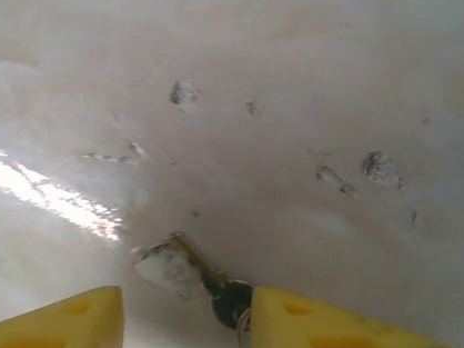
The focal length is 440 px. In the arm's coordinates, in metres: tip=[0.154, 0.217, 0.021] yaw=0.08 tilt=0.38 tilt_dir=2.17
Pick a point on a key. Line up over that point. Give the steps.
Key: at (213, 288)
Where the gripper would land: (199, 278)
Offset right in the image ≈ 0.004 m
Offset up in the image ≈ -0.002 m
Image right, in the arm's axes = (cos(yaw), sin(yaw)) = (cos(0.08), sin(0.08)) = (0.997, 0.080)
Image up, in the arm's axes = (-sin(yaw), cos(yaw)) = (-0.080, 0.997)
Move = offset right × image right + offset up × image up = 0.004 × (0.997, 0.080) + (-0.002) × (-0.080, 0.997) = (0.004, -0.002) m
Target = tip + move = (0.154, 0.217) + (0.004, -0.002) = (0.158, 0.215) m
Length of the move = √(0.004² + (-0.002)²) = 0.004 m
Lined up before the move (within 0.02 m)? 0.004 < 0.02, so yes
